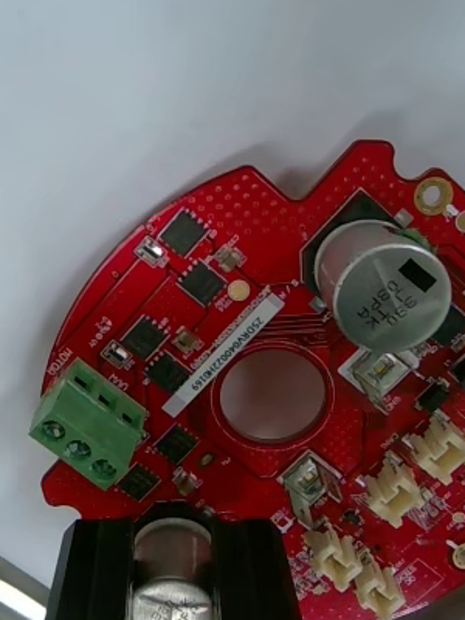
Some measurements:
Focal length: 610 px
Operator: Looking at this photo, what's the depth of point (109, 540)?
Robot: roughly 0.106 m
Operator: Depth-wise, point (14, 482) or point (267, 140): which comes first?
Robot: point (267, 140)
Operator: Quick sanity check: the circuit board at (285, 380) more than 0.05 m out from the camera? True or false?
Robot: true
Operator: Tell me the distance between the circuit board at (285, 380) and point (109, 540).
Robot: roughly 0.043 m
Operator: Has point (216, 130) got more than 0.2 m of space between it and the camera? True or false?
Robot: false
